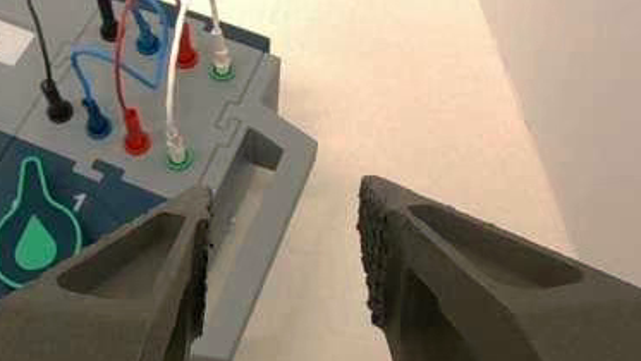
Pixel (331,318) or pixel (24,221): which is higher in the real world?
pixel (24,221)
